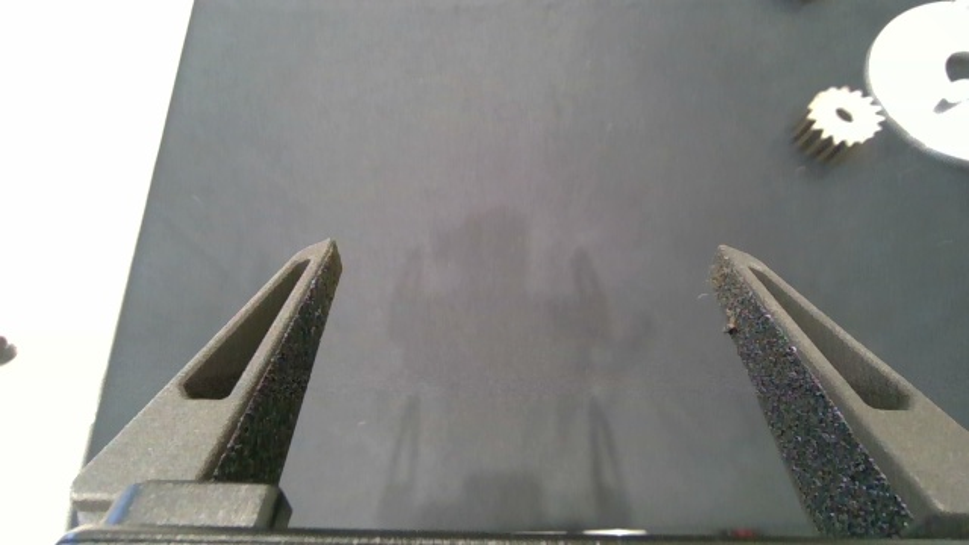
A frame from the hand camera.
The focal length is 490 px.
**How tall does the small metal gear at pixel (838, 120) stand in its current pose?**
Around 0.9 in.

